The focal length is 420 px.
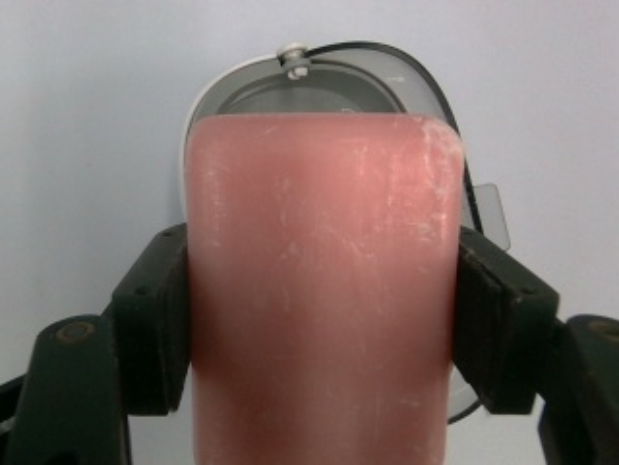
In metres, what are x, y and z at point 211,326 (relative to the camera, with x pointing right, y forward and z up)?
(-0.019, 0.079, -0.018)

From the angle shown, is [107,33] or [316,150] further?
[107,33]

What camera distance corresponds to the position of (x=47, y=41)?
161 mm

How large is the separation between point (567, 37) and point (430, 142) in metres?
0.171

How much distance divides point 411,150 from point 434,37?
5.44 inches

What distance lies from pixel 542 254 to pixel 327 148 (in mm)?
160

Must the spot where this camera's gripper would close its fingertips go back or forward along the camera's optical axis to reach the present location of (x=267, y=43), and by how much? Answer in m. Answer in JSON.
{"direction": "forward", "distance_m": 0.062}

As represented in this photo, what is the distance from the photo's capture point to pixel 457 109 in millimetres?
189

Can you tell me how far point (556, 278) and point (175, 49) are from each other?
7.61 inches

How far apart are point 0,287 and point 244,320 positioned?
137 mm

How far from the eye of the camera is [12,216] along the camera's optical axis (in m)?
0.159

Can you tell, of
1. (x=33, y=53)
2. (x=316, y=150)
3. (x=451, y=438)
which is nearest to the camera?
(x=316, y=150)

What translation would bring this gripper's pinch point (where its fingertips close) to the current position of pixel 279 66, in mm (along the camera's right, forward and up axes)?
(-10, 21, 59)

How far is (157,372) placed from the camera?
0.068m

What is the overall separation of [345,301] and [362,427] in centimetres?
2.5

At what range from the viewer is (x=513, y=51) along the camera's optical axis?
0.633ft

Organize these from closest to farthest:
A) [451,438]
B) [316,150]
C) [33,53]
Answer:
[316,150] < [33,53] < [451,438]

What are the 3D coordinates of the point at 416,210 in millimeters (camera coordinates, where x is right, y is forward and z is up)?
(19, 76, 4)

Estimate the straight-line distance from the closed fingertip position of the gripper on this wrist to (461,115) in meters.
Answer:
0.116

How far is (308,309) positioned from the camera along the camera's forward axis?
2.98 inches

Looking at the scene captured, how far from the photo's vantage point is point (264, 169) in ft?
0.242

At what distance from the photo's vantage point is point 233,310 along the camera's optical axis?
7.7 centimetres

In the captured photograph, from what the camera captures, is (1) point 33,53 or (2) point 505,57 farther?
(2) point 505,57

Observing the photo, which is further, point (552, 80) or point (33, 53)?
point (552, 80)

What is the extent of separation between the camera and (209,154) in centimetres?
7.5

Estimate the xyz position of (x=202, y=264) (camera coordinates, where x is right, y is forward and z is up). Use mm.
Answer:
(-20, 78, -6)

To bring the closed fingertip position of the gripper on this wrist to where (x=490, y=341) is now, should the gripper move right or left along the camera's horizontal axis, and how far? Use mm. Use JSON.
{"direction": "right", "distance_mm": 30}
